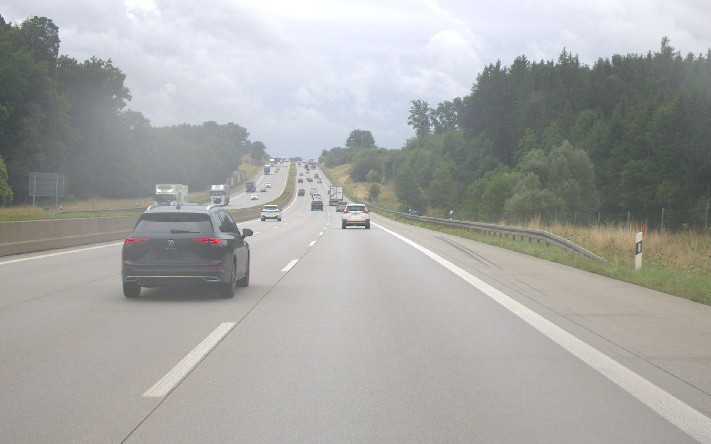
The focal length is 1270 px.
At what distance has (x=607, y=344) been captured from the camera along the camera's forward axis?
13.9 meters

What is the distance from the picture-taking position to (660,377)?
1128cm

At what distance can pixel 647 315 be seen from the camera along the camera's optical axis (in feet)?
57.5

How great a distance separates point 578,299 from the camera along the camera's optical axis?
66.1ft

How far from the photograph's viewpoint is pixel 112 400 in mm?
9735

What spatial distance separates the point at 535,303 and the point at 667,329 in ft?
12.9

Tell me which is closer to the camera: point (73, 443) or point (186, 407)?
point (73, 443)

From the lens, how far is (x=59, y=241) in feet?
136

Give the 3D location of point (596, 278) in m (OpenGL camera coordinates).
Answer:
(4.98, -1.23, -26.00)

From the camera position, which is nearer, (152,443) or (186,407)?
(152,443)

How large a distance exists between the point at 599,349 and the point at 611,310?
16.4ft

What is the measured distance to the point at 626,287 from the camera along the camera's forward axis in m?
23.3

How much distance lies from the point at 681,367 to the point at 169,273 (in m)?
7.54

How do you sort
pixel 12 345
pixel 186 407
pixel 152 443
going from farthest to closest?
pixel 12 345, pixel 186 407, pixel 152 443

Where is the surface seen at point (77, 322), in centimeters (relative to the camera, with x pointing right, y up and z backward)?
(-347, -132, -1598)

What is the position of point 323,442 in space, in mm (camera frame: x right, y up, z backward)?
(-187, -1417, -8026)

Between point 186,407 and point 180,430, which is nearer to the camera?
point 180,430

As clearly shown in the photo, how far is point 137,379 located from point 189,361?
1243mm

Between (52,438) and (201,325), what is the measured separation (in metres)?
7.45

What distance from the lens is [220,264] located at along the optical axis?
56.7ft

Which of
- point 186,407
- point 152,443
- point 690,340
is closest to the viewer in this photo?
point 152,443

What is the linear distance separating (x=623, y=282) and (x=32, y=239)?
20179 mm

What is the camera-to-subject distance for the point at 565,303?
758 inches
